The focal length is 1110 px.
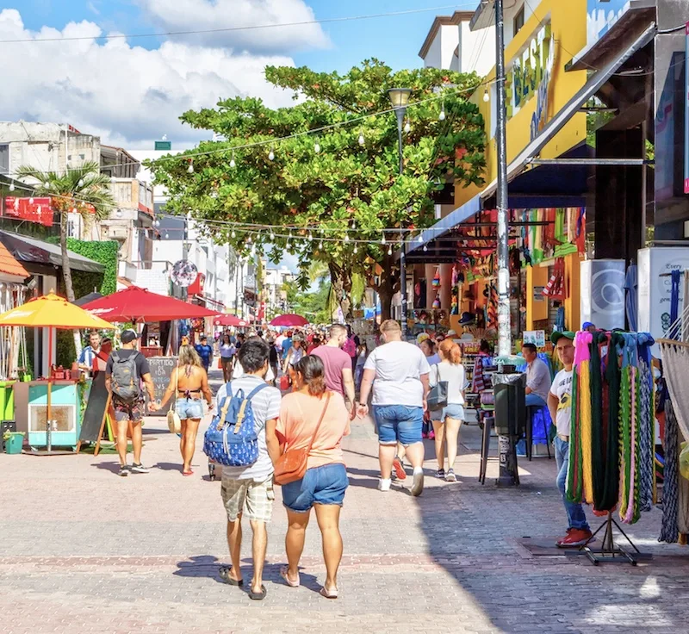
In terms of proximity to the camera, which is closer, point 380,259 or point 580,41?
point 580,41

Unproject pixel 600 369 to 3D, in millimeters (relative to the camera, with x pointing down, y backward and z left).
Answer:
(388, -8117, -1879)

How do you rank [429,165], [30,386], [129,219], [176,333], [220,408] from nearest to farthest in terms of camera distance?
[220,408] < [30,386] < [429,165] < [176,333] < [129,219]

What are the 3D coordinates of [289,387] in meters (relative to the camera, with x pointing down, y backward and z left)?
(1.56, -24.55, 1.21)

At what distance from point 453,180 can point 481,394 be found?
1624 centimetres

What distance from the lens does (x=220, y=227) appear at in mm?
30594

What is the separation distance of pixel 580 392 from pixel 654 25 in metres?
4.95

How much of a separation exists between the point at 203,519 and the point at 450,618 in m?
4.09

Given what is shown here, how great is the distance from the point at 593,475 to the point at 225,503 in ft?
8.90

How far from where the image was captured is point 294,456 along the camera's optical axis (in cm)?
717

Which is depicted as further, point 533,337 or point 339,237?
point 339,237

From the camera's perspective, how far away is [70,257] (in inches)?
1110

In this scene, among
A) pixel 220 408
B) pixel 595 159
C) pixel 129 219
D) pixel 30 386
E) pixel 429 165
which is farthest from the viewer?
pixel 129 219

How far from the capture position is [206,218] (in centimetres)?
3078

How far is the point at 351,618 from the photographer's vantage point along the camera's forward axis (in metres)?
6.75

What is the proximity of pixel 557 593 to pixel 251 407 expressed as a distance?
2.39 m

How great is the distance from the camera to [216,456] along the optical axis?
726 centimetres

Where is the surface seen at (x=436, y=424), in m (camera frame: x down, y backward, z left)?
(1.31, -13.52, -1.12)

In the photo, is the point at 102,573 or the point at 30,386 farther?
the point at 30,386

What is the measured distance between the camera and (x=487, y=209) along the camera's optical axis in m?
17.6

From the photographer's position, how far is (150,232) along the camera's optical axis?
191 ft

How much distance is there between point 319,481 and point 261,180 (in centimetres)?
2332

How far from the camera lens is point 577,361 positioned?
8.20 meters
